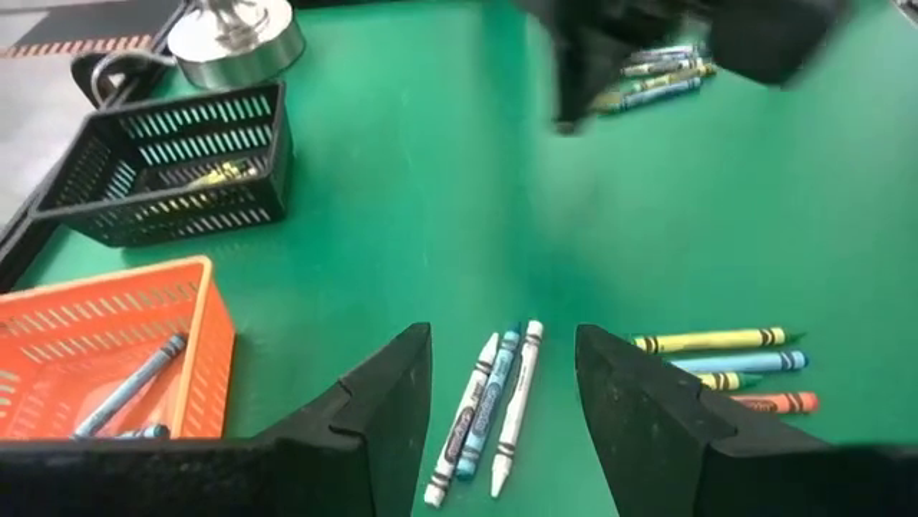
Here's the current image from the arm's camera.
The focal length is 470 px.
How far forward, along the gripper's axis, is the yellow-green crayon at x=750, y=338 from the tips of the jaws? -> approx. 0.119 meters
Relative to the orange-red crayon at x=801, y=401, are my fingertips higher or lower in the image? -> higher
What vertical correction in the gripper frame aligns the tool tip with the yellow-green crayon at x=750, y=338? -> down 0.065 meters
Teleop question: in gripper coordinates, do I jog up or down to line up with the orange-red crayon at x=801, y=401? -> down
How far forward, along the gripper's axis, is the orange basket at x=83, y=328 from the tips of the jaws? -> approx. 0.138 meters
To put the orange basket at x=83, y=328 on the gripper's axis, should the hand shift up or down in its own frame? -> down
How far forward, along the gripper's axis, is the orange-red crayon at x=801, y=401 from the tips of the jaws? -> approx. 0.091 meters
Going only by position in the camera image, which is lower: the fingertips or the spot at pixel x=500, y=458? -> the spot at pixel x=500, y=458
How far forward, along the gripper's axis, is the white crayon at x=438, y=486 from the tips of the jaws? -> approx. 0.071 meters
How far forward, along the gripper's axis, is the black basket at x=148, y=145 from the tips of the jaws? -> approx. 0.285 meters
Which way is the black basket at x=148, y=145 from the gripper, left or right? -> left
